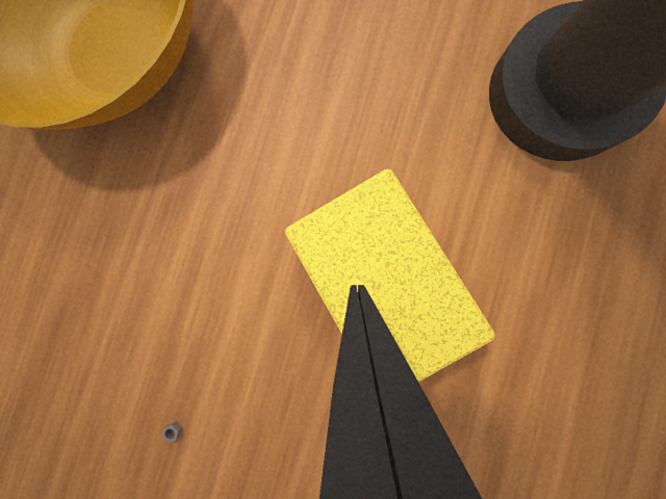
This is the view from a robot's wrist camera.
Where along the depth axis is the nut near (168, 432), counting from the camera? About 17.7 centimeters from the camera.
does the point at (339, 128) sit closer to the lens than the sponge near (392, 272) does No.
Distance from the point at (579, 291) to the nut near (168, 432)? Close to 26.9 centimeters.
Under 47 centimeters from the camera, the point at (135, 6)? Yes.
